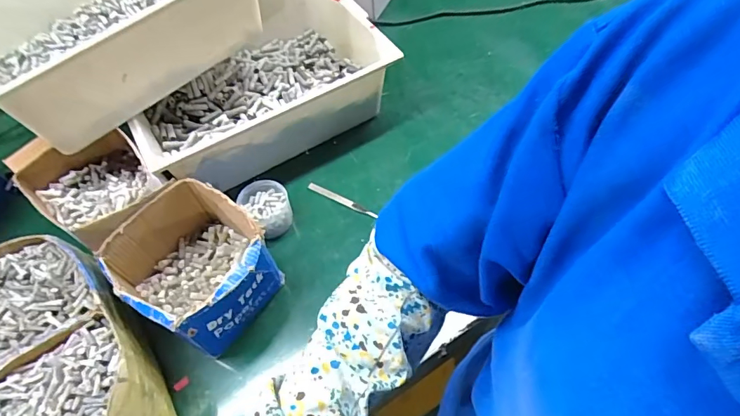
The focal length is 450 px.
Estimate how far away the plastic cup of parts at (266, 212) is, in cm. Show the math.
Edges: (248, 184), (287, 231)
Actual size ≈ 8.2 cm
Apparent size = √((287 - 248)² + (231 - 184)²) = 61 px
Depth = focal length · actual size / apparent size = 450 · 8.2 / 61 = 60.5 cm
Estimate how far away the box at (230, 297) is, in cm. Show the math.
Edges: (133, 214), (253, 320)
Actual size ≈ 18.5 cm
Apparent size = √((253 - 133)² + (320 - 214)²) = 160 px
Depth = focal length · actual size / apparent size = 450 · 18.5 / 160 = 52.0 cm
